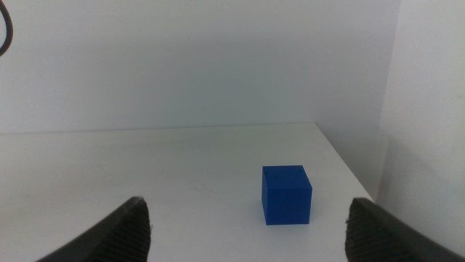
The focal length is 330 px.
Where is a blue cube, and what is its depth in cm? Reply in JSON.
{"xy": [286, 186], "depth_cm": 36.5}
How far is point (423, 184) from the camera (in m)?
0.533
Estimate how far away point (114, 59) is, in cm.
60.6
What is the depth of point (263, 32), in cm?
59.7
